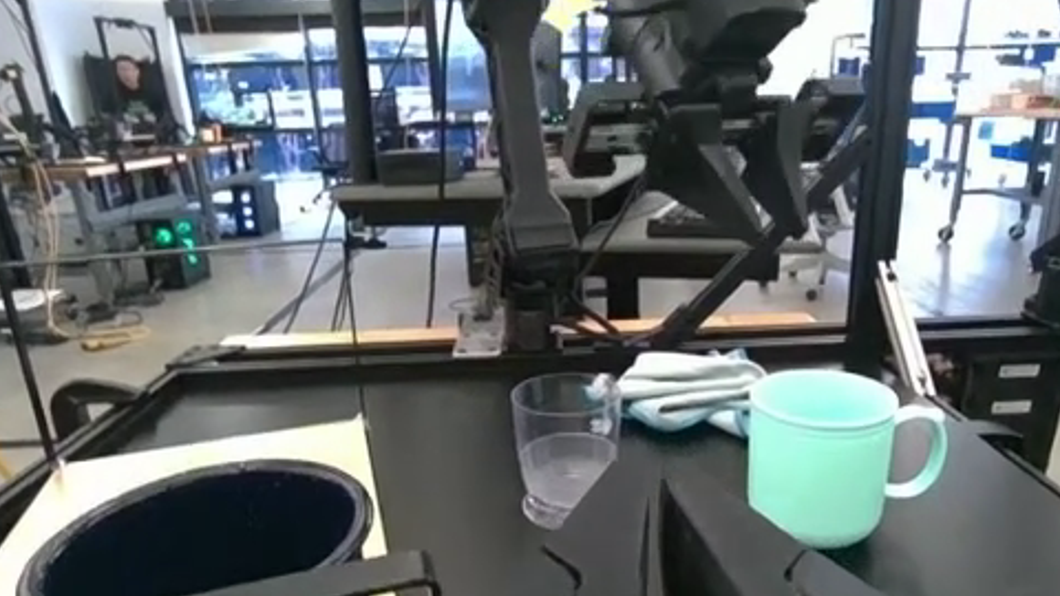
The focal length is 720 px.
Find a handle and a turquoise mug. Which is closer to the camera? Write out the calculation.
Handle: at (906, 488), depth ≈ 47.0 cm
Turquoise mug: at (804, 488), depth ≈ 42.7 cm
Comparison: 42.7 < 47.0
Closer to the camera: turquoise mug
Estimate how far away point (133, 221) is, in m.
3.904
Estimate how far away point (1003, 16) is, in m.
4.137
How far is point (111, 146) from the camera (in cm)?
385.5
